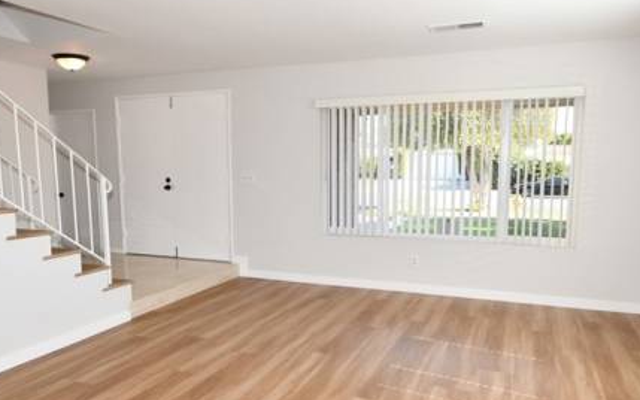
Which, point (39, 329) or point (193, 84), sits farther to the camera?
point (193, 84)

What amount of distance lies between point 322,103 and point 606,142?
281 centimetres

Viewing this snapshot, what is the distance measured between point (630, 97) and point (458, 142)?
151cm

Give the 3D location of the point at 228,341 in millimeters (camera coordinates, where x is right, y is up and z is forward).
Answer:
(-729, -1131, 3792)

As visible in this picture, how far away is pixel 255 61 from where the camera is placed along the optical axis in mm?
5493

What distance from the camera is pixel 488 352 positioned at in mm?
3583

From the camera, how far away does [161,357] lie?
136 inches

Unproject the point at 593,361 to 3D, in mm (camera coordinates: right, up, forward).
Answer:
(1939, -1158, 3416)

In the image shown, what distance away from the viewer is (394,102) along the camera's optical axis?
17.0 feet

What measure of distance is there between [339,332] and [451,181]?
2.04 meters

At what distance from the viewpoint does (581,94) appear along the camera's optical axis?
456 centimetres

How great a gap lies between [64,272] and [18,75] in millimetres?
3113

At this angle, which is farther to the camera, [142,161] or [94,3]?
[142,161]

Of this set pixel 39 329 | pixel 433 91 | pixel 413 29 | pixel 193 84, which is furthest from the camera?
pixel 193 84

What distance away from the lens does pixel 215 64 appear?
18.5 ft

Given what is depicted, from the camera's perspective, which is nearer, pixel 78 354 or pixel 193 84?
pixel 78 354

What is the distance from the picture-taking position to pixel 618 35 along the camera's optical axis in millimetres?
4374

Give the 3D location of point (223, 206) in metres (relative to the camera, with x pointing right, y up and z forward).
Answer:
(-1.23, -0.10, 6.13)

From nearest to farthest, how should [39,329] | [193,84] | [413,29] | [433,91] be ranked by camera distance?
1. [39,329]
2. [413,29]
3. [433,91]
4. [193,84]

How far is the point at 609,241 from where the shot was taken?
4568 mm

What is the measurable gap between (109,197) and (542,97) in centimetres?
546

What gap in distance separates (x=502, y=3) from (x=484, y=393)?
262 centimetres

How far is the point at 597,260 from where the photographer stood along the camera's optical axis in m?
4.61
